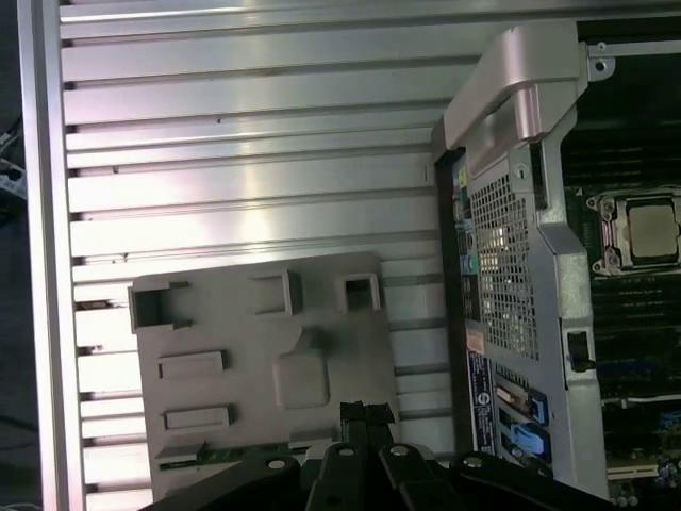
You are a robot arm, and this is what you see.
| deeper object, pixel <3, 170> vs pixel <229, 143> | Pixel <3, 170>. |
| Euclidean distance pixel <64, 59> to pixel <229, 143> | 167 mm. |
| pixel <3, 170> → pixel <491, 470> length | 1453 mm. |
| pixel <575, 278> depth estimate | 208 mm. |
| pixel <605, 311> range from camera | 359 mm. |
